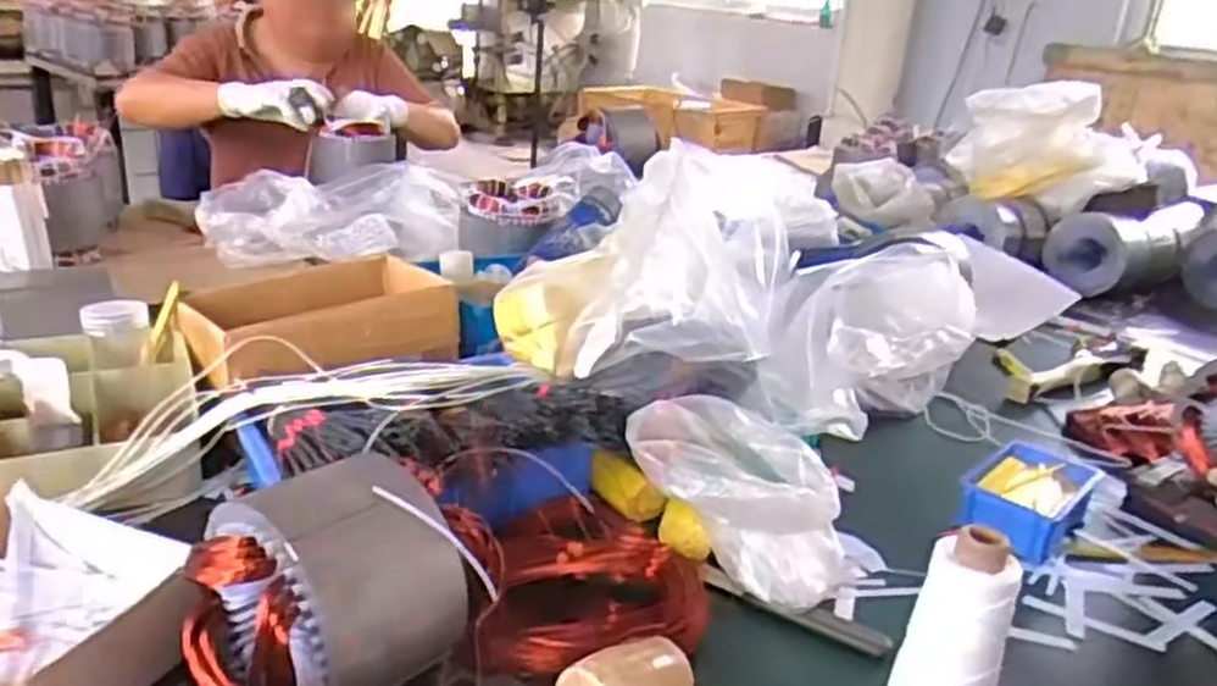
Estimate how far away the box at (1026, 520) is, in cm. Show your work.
Edges: (967, 472), (1082, 524)
Physical span ≈ 12.6 cm
Span in the image = √((1082 − 967)² + (524 − 472)²) = 126 px
Focal length ≈ 920 px
Depth = focal length × physical span ÷ span in the image = 920 × 12.6 ÷ 126 = 92.0 cm
